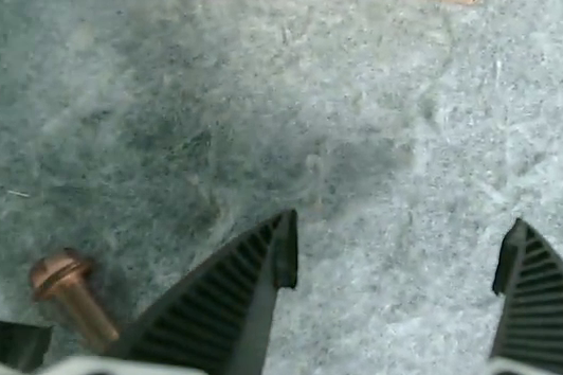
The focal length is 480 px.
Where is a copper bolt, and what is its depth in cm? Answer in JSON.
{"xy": [58, 275], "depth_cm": 15.5}
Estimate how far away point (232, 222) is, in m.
0.175
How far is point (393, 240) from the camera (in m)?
0.178
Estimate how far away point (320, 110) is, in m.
0.192
